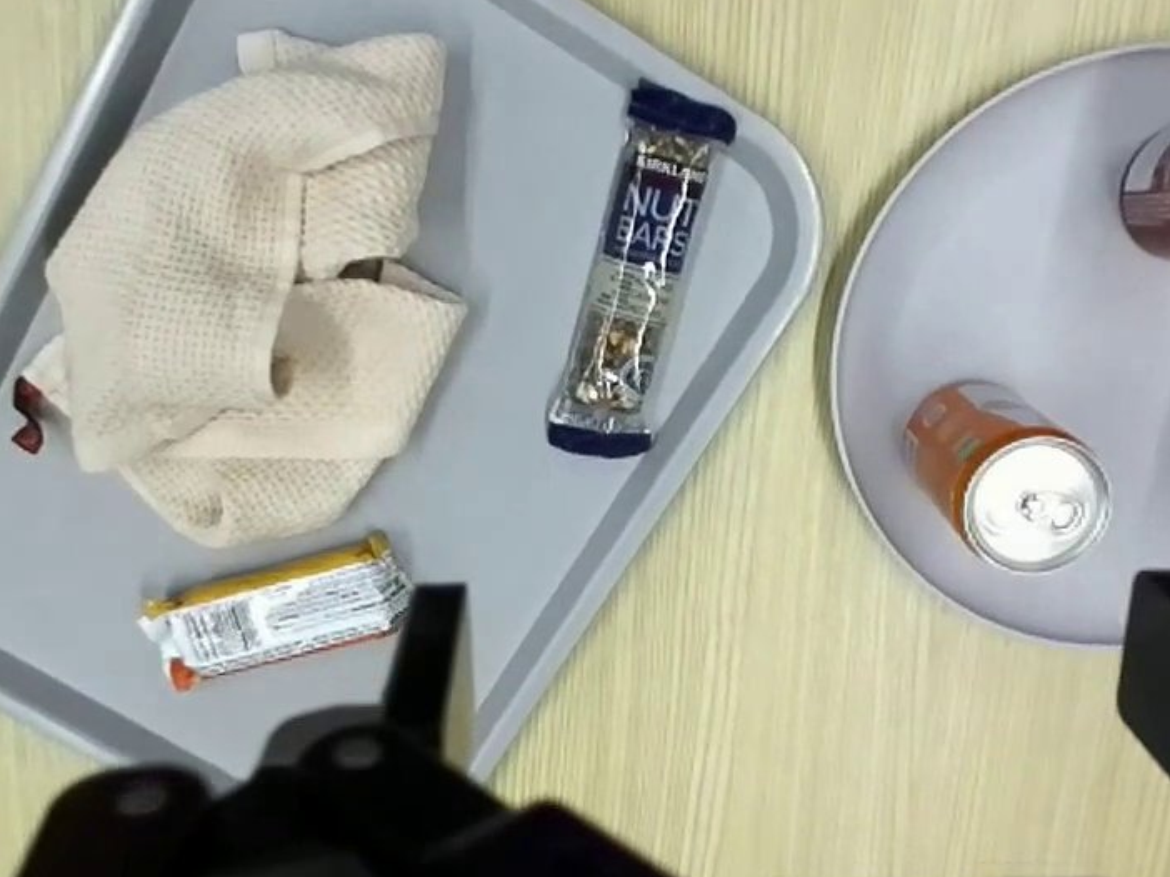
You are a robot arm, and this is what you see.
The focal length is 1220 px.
Input: Would cropping away the right half of this picture keep the cream cloth at pixel (235,372) in view?
Output: yes
Input: Tapping the round plate at pixel (1005,289) on its left edge sends it which way, toward the centre or away from the centre of the image?
Output: away from the centre
